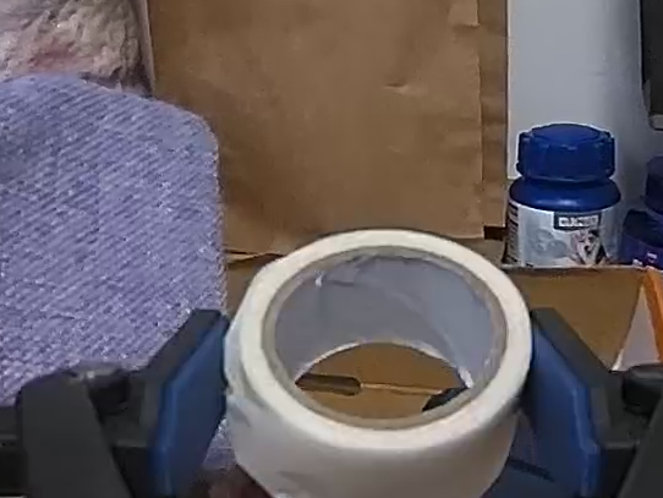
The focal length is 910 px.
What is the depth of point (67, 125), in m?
0.214
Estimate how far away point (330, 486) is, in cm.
11.8
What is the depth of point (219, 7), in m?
0.505
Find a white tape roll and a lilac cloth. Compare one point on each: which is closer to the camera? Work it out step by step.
White tape roll: at (417, 290), depth ≈ 15.2 cm
Lilac cloth: at (91, 185), depth ≈ 21.5 cm
Comparison: 15.2 < 21.5
Closer to the camera: white tape roll
